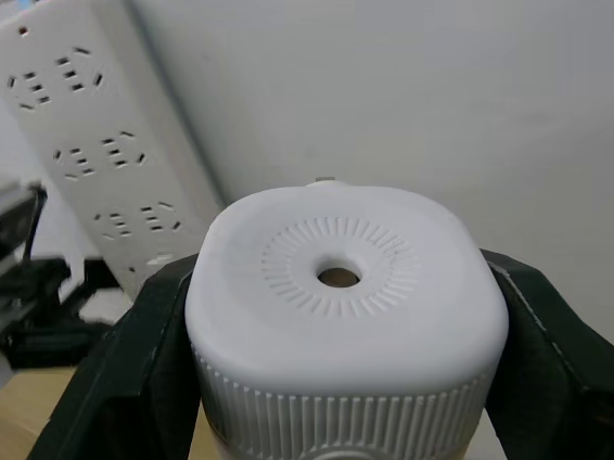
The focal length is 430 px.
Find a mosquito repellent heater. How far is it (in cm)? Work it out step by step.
Position in the image: (340, 305)
Endpoints: (187, 329), (508, 329)
Size in pixels = 508 - 187 = 321 px
Physical size ≈ 5.1 cm
Depth = focal length * physical size / size in pixels = 430 * 5.1 / 321 = 6.8 cm
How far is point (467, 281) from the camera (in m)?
0.072
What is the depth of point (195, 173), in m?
0.247
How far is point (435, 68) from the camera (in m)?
0.185
